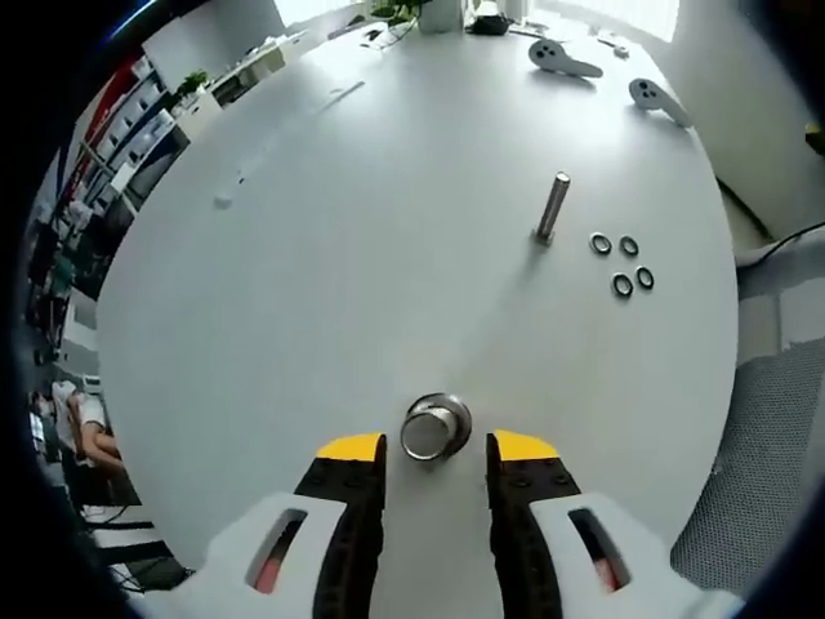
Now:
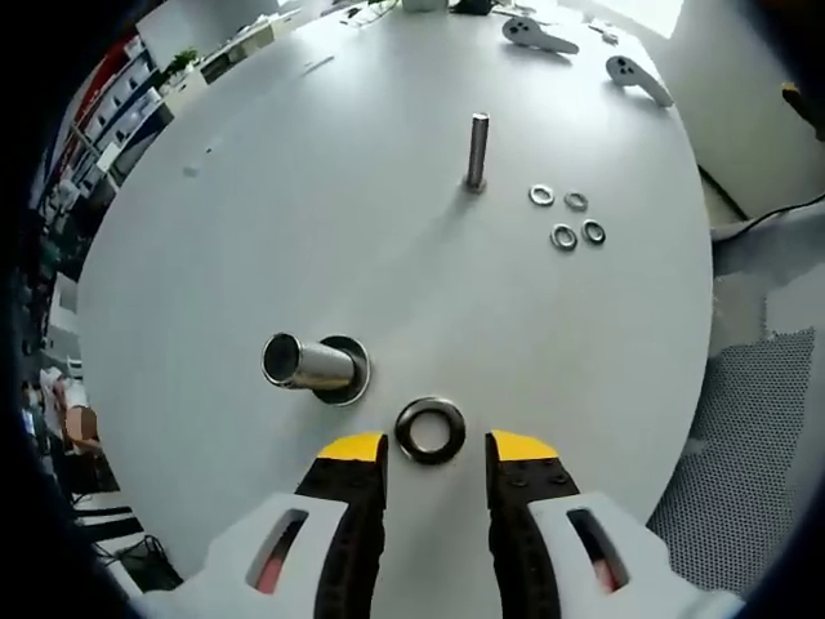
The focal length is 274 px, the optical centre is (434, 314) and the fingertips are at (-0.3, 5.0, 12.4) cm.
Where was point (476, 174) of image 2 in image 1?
[547, 227]
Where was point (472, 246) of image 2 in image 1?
[547, 298]
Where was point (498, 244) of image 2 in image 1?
[569, 294]
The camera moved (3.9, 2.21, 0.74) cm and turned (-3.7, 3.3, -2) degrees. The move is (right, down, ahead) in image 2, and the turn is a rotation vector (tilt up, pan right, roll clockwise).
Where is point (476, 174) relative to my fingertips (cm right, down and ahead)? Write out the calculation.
In image 1: (547, 227)
Lens distortion: too large to triangulate
Estimated depth ≈ 15.3 cm
Right of the camera ≈ 2.6 cm
Down from the camera ≈ -8.7 cm
From the fingertips = (right, down, depth) − fingertips = (2.6, -8.7, 15.3) − (-0.3, 5.0, 12.4) = (2.9, -13.7, 2.9) cm
Would closing now pinch that exact spot? no
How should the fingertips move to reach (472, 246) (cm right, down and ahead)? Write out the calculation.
In image 1: (547, 298)
Lens distortion: too large to triangulate
Estimated depth ≈ 15.6 cm
Right of the camera = (x − centre x) × depth ÷ focal length = (472 − 434) × 15.6 ÷ 274 = 2.2 cm
Down from the camera = (y − centre y) × depth ÷ focal length = (246 − 314) × 15.6 ÷ 274 = -3.9 cm
From the fingertips = (right, down, depth) − fingertips = (2.2, -3.9, 15.6) − (-0.3, 5.0, 12.4) = (2.5, -8.9, 3.2) cm
Would closing now pinch that exact spot? no
